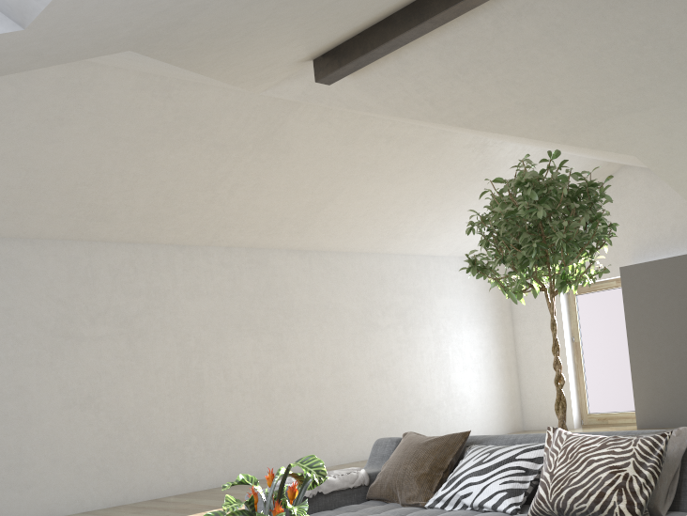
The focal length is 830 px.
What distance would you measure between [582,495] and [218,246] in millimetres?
7649

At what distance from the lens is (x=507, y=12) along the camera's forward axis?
6117 mm

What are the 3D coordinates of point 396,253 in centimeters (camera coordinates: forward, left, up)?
(1177, -75, 6)

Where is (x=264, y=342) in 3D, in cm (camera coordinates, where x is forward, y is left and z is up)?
(1018, 95, -103)

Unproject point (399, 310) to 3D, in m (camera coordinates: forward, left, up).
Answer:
(11.64, -0.78, -0.73)

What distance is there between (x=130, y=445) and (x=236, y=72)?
4468mm

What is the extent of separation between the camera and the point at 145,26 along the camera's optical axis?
4.13 metres

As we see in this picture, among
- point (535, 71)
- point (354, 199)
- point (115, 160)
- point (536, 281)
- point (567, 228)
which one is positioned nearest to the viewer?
point (567, 228)

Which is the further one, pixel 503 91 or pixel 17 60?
pixel 503 91

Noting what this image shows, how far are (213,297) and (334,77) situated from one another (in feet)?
12.3

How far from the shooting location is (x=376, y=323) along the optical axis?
11.3 metres

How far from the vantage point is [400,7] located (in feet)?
20.3

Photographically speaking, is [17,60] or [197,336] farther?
[197,336]

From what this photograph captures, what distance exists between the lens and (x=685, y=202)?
10858 mm

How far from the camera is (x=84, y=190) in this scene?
27.3 feet

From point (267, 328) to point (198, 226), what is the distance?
155 cm

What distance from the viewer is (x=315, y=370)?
10.6m

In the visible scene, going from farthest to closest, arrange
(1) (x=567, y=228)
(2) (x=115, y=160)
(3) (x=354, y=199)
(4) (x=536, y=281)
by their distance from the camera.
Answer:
(3) (x=354, y=199), (2) (x=115, y=160), (4) (x=536, y=281), (1) (x=567, y=228)

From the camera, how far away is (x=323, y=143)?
8859mm

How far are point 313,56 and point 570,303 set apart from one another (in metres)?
7.03

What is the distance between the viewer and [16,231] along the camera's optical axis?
8.57 meters

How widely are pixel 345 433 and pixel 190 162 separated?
415 cm

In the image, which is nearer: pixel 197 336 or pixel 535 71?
pixel 535 71
